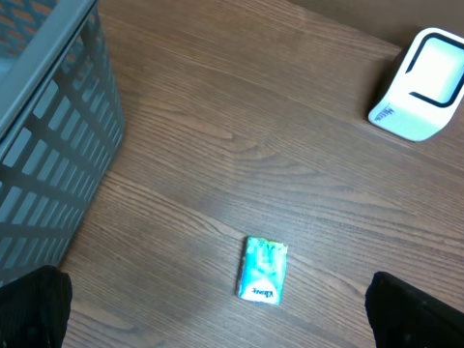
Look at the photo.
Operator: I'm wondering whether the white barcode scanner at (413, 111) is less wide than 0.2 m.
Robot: Yes.
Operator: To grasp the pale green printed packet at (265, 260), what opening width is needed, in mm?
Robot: 52 mm.
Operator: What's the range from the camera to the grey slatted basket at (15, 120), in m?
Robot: 0.162 m.
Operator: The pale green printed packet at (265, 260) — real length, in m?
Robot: 0.074 m.
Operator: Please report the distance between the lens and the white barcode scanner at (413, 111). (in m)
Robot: 0.411 m.
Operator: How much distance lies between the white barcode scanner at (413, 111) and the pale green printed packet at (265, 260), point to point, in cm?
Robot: 27.6 cm.
